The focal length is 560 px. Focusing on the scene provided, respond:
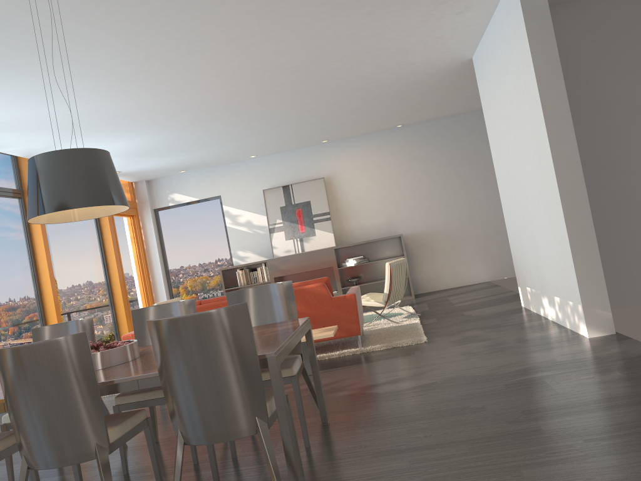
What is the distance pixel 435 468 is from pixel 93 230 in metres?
8.18

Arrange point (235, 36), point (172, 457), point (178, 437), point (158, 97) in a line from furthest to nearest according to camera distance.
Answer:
point (158, 97) > point (235, 36) > point (172, 457) > point (178, 437)

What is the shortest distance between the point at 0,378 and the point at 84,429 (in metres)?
0.46

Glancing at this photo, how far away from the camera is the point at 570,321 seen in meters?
5.02

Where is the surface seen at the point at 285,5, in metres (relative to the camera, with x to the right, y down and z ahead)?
(-0.28, -1.87, 4.52)

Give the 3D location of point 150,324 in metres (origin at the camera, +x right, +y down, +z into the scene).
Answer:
(-0.75, 0.39, 2.46)

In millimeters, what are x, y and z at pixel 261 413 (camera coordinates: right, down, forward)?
(-260, 791, 2468)

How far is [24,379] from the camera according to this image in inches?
96.5

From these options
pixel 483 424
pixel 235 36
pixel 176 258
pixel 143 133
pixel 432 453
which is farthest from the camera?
pixel 176 258

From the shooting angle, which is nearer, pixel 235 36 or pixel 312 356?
pixel 312 356

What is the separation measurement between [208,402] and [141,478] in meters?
1.29

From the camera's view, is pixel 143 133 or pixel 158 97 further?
pixel 143 133

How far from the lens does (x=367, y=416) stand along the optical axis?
3.66m

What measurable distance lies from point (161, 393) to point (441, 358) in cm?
252

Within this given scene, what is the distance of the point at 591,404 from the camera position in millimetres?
3111

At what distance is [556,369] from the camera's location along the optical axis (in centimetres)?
389

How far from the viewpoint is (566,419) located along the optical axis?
2.96 metres

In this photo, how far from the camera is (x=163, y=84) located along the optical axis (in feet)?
19.1

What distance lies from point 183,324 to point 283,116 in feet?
19.9

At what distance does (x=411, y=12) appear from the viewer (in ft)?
16.9

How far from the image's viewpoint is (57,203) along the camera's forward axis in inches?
118

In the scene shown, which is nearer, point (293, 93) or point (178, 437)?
point (178, 437)

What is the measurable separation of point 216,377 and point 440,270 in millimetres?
8445
